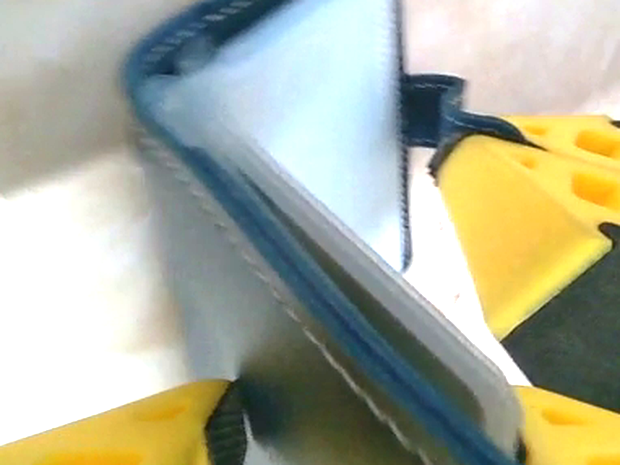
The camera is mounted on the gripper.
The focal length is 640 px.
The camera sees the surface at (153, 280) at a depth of 140 mm.
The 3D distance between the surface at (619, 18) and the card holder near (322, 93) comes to 147 mm.
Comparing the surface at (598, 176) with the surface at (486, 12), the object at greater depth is the surface at (486, 12).
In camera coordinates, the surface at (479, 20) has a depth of 169 mm.
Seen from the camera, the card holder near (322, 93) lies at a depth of 134 mm.
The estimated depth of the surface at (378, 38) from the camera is 138 mm.
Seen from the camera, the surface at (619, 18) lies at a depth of 218 mm.
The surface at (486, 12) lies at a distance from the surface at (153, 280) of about 112 mm.
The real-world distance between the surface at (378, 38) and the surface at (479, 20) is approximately 47 mm.
